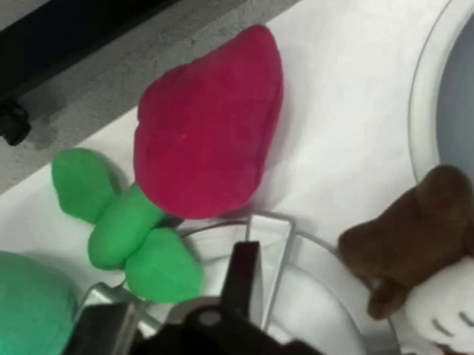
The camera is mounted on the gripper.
Q1. What width must the gripper clear to close on the pink plush at pixel (211, 102)?
A1. I'd say 0.053 m.

